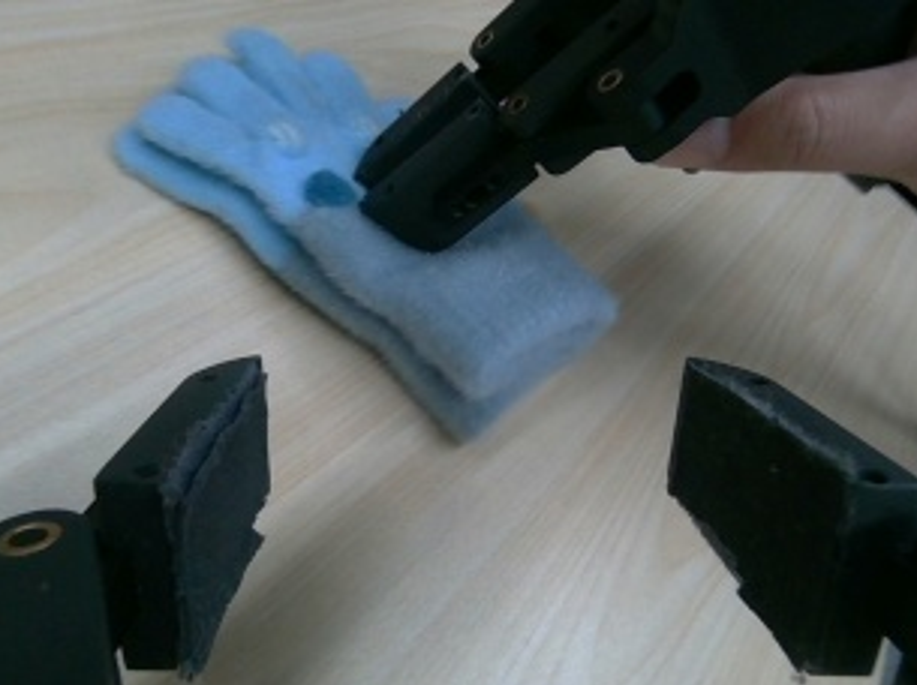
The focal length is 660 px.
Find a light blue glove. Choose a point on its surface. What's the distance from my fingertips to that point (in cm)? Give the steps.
Where the fingertips would meet: at (470, 404), depth ≈ 11.4 cm
Light blue glove: at (491, 307), depth ≈ 16.2 cm
Ahead = object depth − fingertip depth = 16.2 − 11.4 = 4.8 cm
Right of the fingertips ≈ 0.9 cm
Down from the fingertips ≈ -2.1 cm
Total distance = √(ahead² + right² + down²) = √(4.8² + 0.9² + (-2.1)²) = 5.3 cm
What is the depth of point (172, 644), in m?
0.071
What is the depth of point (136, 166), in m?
0.167
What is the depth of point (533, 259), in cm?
17.7
